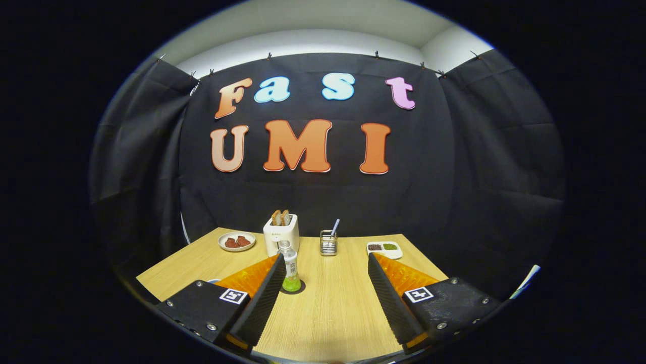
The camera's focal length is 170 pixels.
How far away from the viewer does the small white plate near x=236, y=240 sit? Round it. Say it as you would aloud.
sixty-eight centimetres

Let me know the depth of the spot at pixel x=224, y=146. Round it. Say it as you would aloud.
eighty-three centimetres

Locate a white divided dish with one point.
x=384, y=248

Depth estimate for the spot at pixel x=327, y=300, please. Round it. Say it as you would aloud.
thirty-eight centimetres

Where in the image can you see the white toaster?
x=281, y=234

